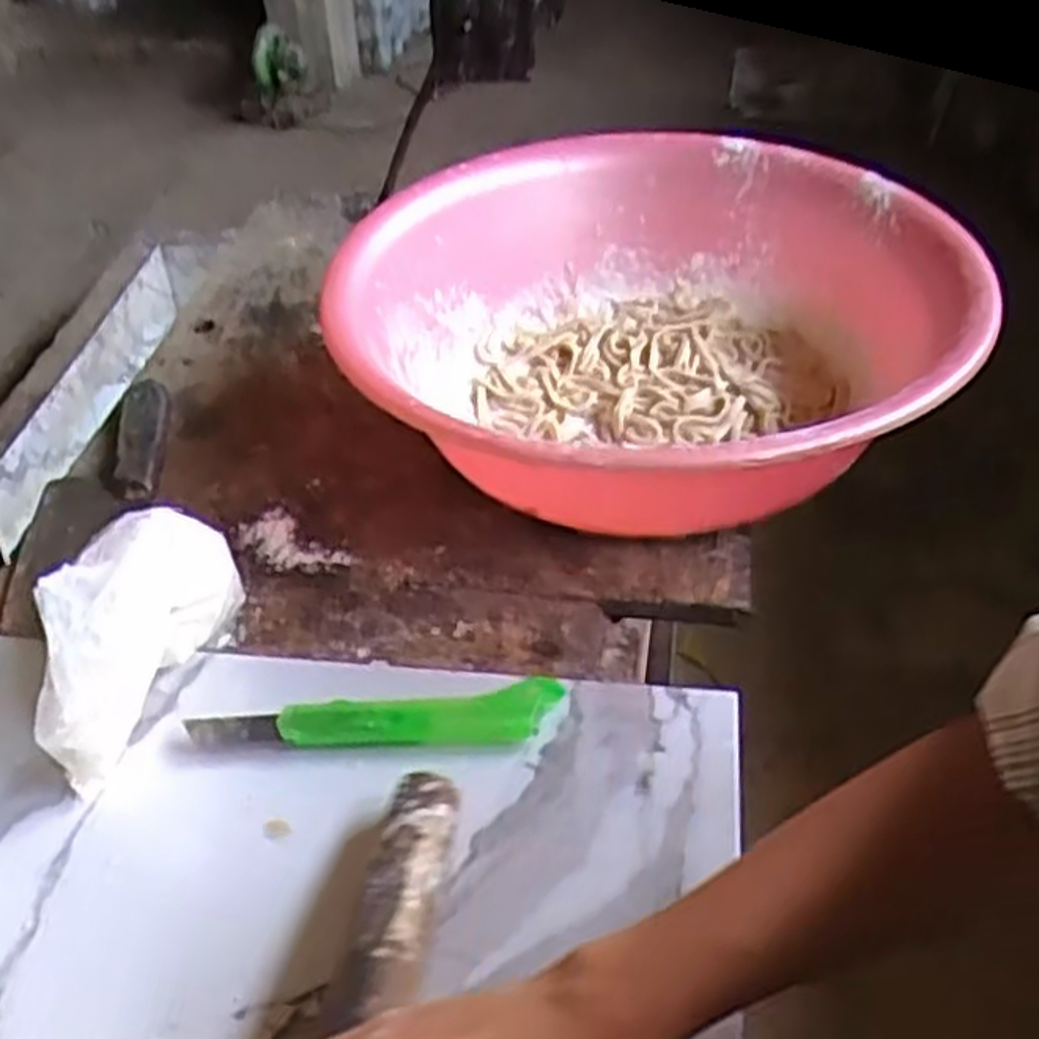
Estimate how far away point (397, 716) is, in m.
0.534
